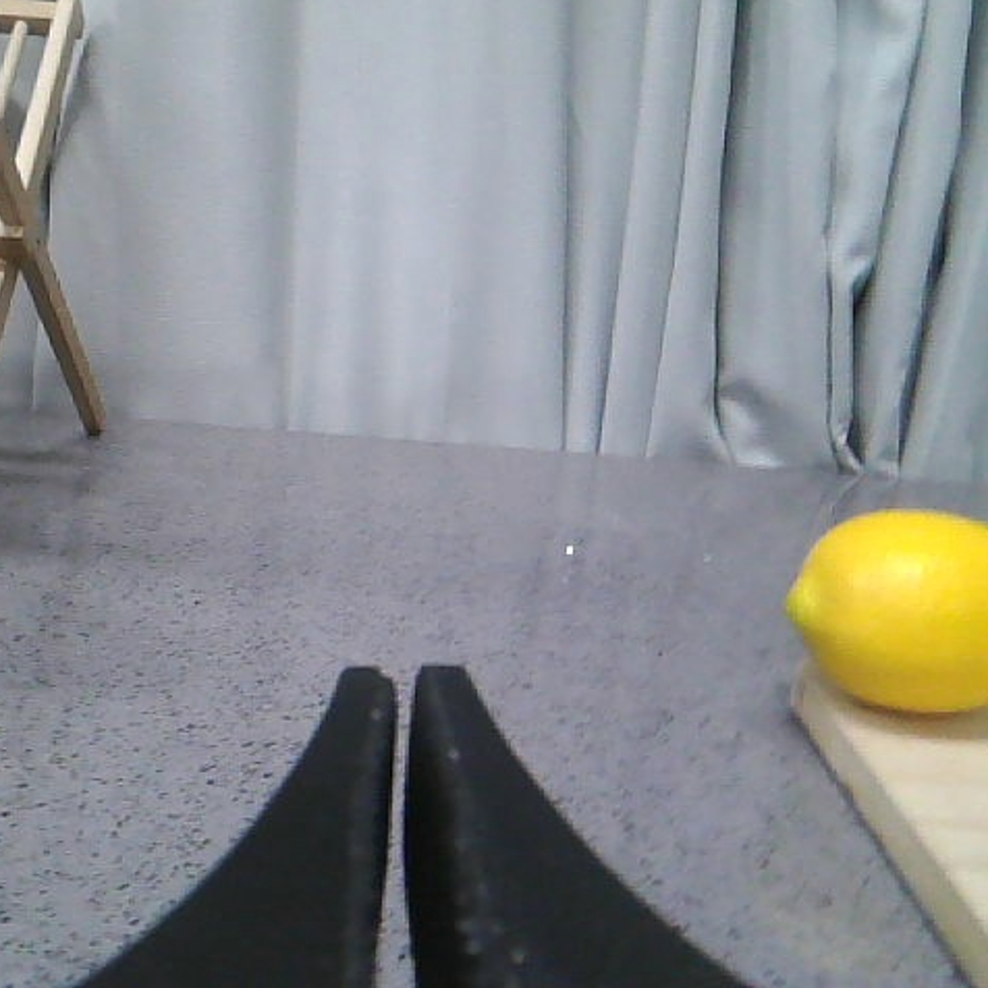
Question: Which sideways direction should the gripper take to line up with the wooden board at (959, 791)?
Options: right | left
Answer: right

Question: Give the horizontal direction the lemon has to move in to be centred in the image.
Options: left | right
Answer: left

Question: To get the wooden board at (959, 791) onto the lemon, is the required image direction down or up?
Options: down | up
Answer: up

